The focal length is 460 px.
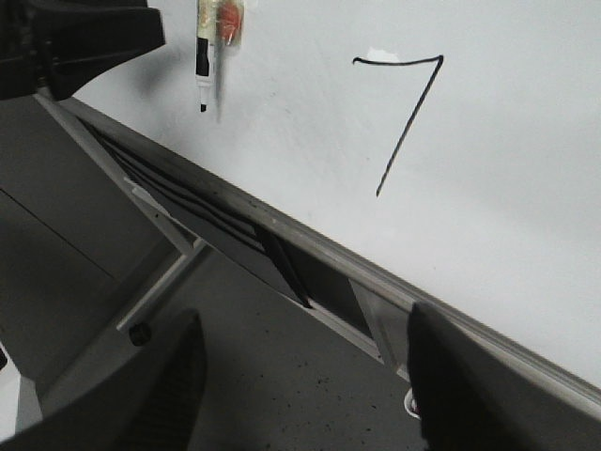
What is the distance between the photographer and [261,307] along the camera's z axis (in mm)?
1343

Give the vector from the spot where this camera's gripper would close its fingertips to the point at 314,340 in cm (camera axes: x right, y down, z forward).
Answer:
(2.6, 30.4, 112.3)

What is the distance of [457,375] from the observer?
0.268 ft

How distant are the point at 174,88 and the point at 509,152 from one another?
31.0cm

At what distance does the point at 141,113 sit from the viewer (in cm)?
48.2

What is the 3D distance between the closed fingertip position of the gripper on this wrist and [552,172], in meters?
0.183

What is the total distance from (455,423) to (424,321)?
2.2cm

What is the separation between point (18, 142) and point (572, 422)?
1150 mm

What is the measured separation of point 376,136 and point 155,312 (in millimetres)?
1303

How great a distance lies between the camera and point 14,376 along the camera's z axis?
497mm

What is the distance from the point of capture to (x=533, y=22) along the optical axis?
229 millimetres

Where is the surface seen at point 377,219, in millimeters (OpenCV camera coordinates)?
(51, 3, 315)

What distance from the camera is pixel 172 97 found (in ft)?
1.445

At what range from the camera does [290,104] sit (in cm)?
34.4

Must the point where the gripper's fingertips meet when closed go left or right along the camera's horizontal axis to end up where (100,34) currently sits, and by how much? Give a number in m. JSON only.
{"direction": "left", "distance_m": 0.123}

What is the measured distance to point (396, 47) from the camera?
0.916 feet

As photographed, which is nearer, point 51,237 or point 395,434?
point 395,434

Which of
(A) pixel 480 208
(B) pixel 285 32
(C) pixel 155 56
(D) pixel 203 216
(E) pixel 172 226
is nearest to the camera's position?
(A) pixel 480 208

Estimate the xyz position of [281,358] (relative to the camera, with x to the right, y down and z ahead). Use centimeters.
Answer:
(-6.2, 38.4, 124.0)

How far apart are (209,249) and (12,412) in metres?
1.027

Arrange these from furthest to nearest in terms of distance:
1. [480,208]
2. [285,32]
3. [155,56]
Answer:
[155,56]
[285,32]
[480,208]

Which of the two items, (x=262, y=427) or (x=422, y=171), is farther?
(x=262, y=427)

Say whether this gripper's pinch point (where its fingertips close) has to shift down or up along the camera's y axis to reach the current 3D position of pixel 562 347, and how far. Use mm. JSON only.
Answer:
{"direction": "down", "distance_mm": 40}

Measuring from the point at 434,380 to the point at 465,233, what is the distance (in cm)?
19.6

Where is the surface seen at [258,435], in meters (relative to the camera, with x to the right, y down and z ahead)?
(-0.113, 0.544, 1.148)

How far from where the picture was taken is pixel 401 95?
284mm

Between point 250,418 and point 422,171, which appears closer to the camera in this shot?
point 422,171
